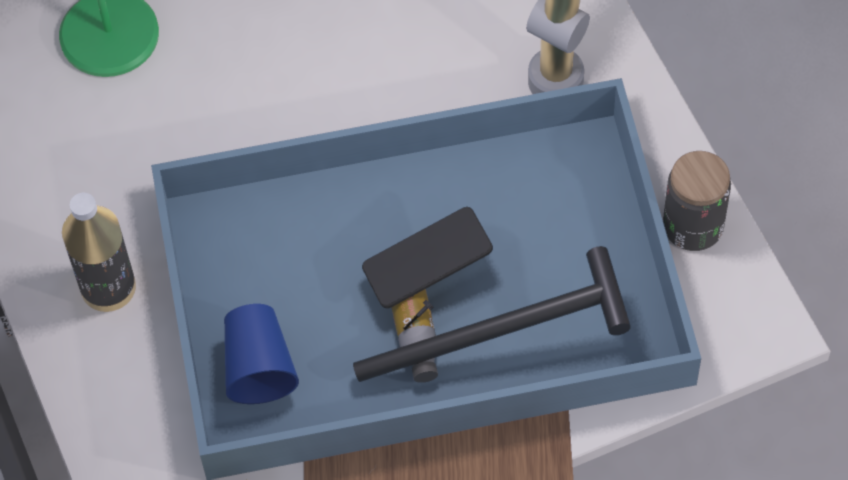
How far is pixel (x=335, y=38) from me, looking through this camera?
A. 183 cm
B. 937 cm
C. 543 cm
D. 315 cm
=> D. 315 cm
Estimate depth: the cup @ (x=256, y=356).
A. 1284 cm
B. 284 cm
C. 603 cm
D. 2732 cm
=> B. 284 cm
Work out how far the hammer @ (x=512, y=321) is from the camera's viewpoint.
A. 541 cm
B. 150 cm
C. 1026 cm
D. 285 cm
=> D. 285 cm
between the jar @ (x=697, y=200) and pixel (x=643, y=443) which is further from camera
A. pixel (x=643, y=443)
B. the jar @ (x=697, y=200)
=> A. pixel (x=643, y=443)
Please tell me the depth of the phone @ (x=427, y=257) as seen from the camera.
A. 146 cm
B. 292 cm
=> B. 292 cm
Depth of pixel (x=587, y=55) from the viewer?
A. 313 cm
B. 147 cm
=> A. 313 cm
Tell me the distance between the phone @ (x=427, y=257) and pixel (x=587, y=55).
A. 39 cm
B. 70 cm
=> A. 39 cm
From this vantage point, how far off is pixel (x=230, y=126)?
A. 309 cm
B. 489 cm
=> A. 309 cm
